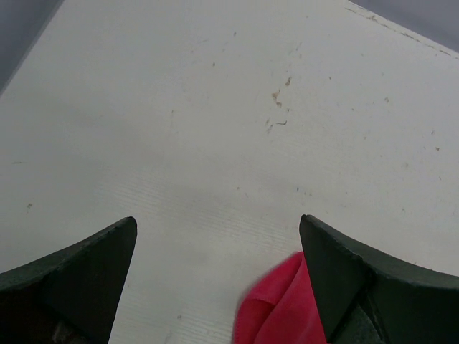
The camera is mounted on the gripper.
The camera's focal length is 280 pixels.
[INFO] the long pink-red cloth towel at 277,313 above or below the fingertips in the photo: below
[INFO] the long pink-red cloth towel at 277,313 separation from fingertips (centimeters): 21.0
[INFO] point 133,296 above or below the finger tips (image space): below
